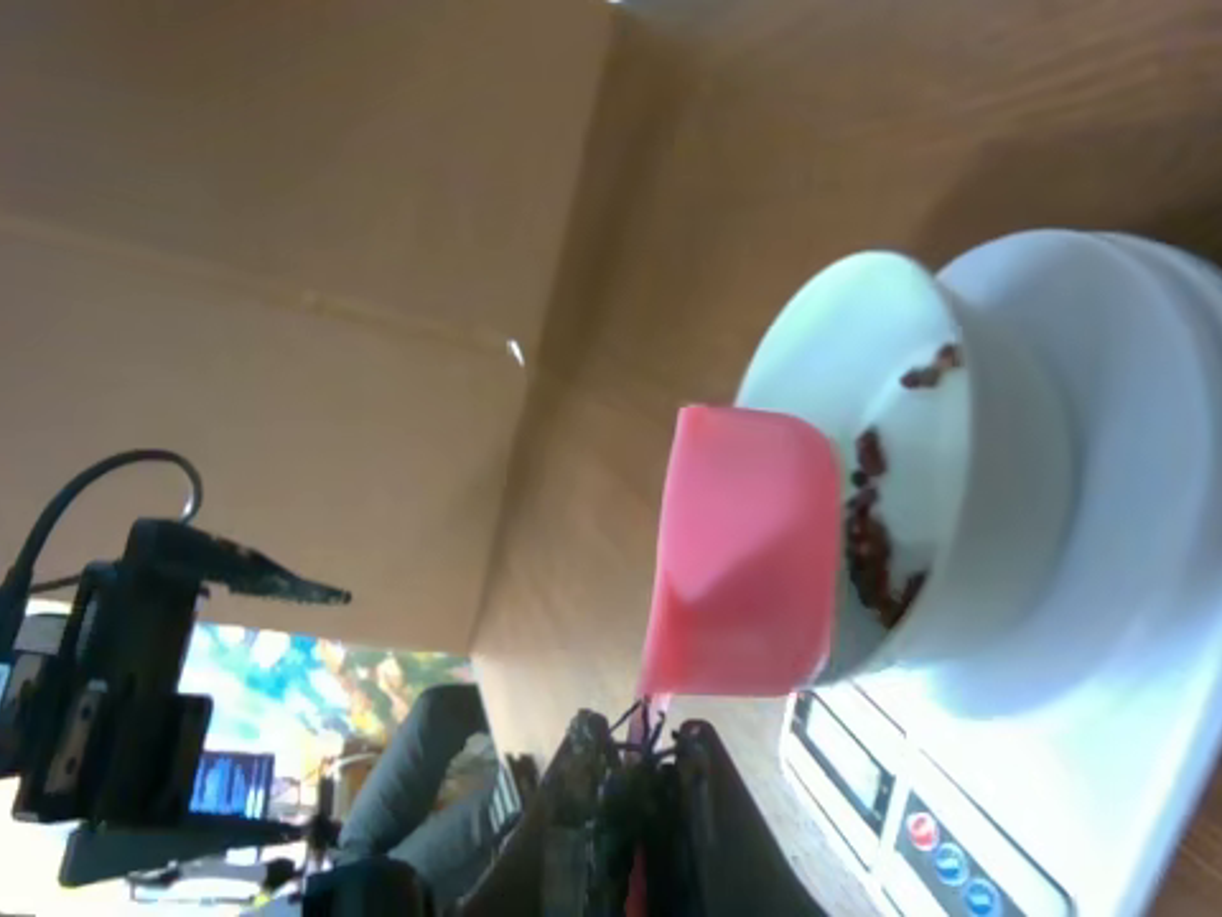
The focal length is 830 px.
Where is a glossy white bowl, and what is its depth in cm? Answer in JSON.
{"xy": [976, 500], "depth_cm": 17.7}
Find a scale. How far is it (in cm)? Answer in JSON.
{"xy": [999, 767], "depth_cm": 22.9}
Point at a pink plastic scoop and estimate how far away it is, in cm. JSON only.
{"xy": [749, 538], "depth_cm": 11.1}
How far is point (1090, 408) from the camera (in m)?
0.20
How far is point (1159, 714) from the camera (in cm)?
19.0
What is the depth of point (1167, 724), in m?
0.19
